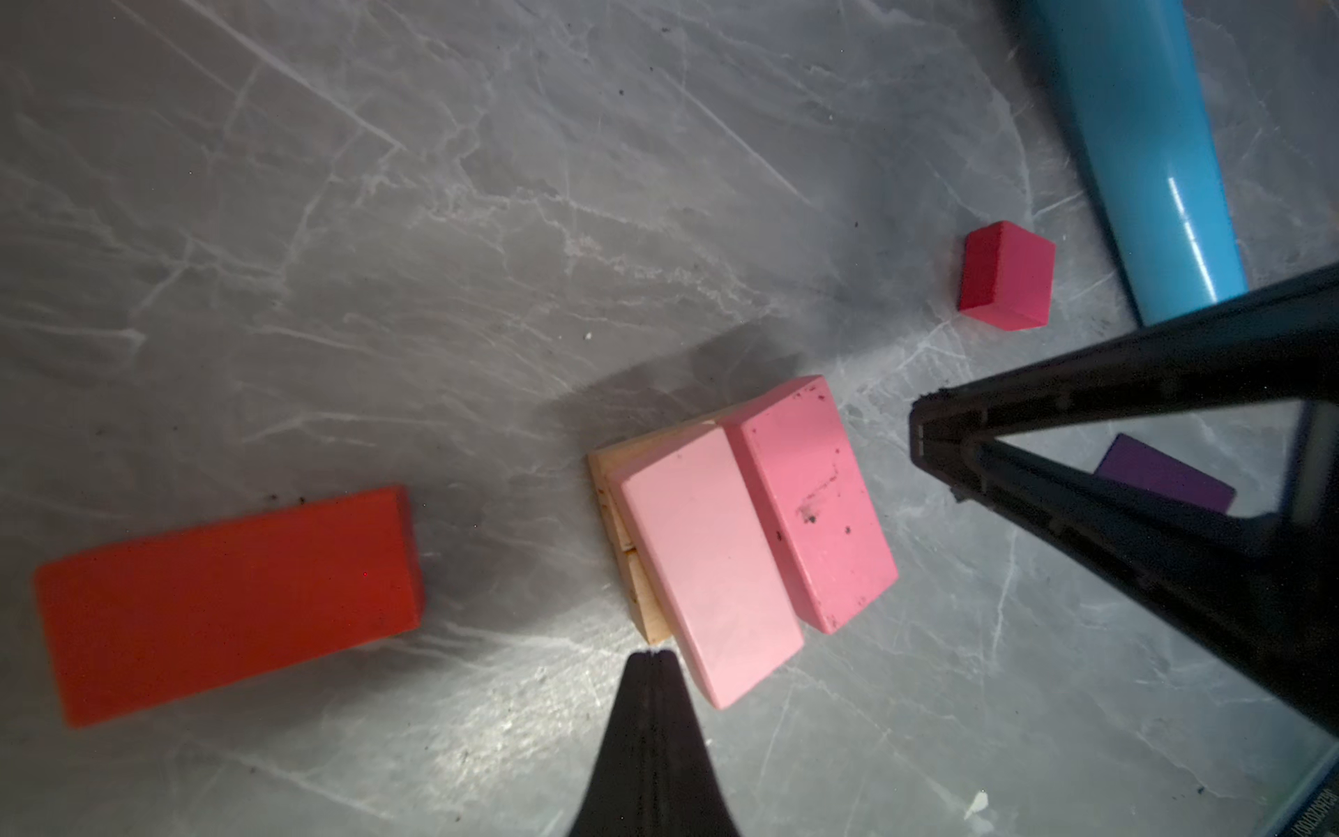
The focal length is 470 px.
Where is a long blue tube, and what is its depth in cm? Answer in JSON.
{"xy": [1113, 44], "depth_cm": 17.7}
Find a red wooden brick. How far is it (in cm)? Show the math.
Location: (174, 614)
Edge pixels: (215, 524), (253, 675)
Size in pixels = √((253 − 215)² + (675 − 524)²) = 156 px
Actual size ≈ 3.0 cm
Distance from the camera = focal length × actual size / size in pixels = 470 × 3.0 / 156 = 9.0 cm
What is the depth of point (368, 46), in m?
0.12
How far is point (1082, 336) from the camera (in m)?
0.21
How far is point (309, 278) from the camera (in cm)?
11.3
